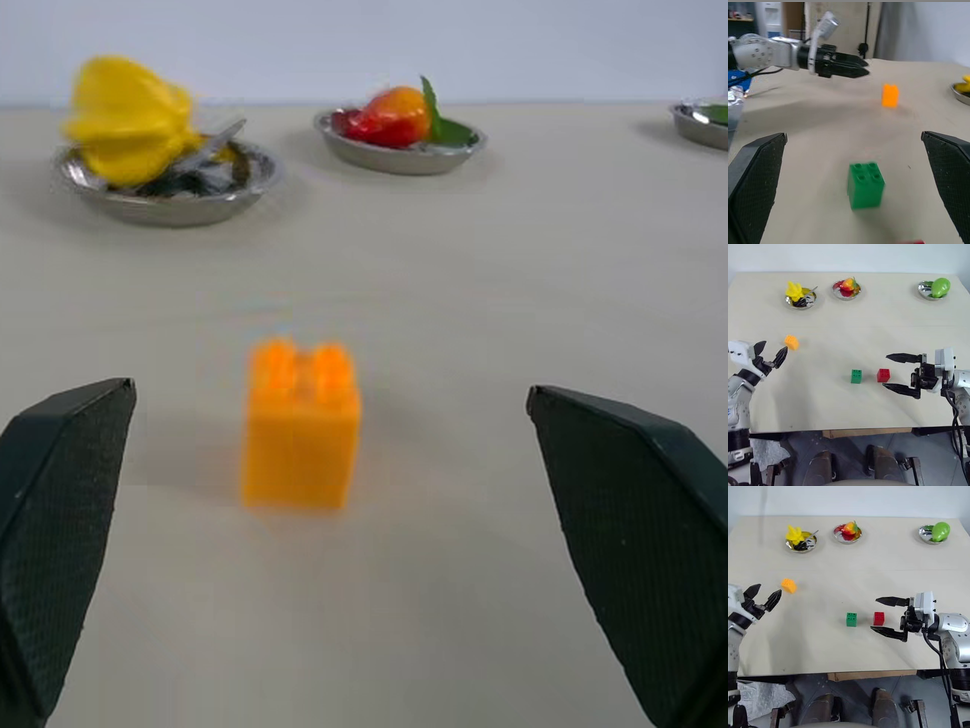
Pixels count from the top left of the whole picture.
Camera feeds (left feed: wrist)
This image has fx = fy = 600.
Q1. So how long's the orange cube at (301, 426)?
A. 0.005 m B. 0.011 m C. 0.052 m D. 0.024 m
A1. C.

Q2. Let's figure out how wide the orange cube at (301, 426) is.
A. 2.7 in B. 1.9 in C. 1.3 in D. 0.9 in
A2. C.

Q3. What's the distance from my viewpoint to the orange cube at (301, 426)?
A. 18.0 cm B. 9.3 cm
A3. A.

